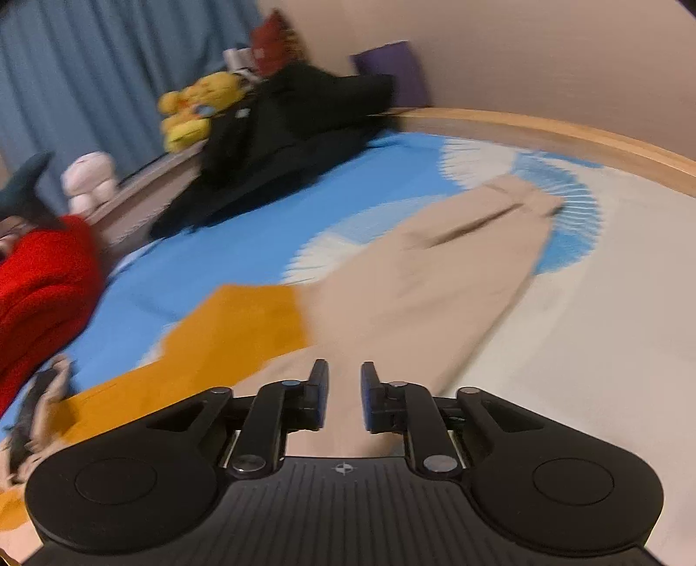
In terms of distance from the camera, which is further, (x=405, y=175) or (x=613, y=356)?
(x=405, y=175)

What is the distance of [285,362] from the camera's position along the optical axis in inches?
11.16

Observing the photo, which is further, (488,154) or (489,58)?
(489,58)

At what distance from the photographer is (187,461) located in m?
0.053

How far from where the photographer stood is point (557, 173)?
1.278 feet

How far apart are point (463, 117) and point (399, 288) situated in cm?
45.4

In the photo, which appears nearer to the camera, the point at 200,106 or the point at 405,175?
the point at 405,175

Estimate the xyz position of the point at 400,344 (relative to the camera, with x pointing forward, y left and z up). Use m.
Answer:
(0.282, -0.047, -0.046)

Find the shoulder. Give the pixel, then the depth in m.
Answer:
(226, 330), 0.303 m

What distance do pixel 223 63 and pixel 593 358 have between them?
206.8cm

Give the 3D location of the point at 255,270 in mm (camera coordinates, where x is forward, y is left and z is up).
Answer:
(468, 136, 32)

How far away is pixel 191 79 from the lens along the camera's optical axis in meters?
1.425

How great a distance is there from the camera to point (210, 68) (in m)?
1.448

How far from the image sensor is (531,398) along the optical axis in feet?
0.670

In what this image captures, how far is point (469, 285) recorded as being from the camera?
12.08 inches

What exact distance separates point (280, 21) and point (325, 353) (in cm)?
122.8

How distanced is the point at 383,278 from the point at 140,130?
177.6 cm

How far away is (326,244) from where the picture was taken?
0.451 m
